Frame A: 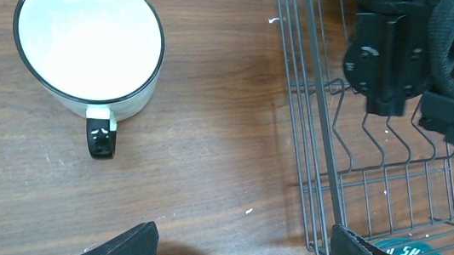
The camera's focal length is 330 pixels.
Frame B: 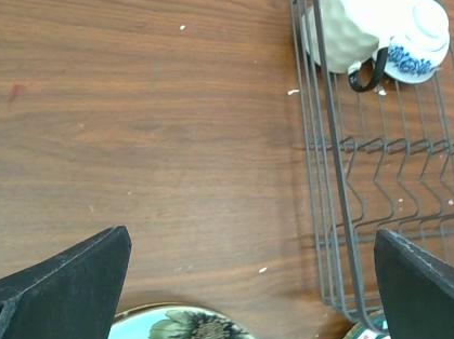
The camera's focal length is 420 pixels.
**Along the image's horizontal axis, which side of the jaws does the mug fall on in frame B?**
right

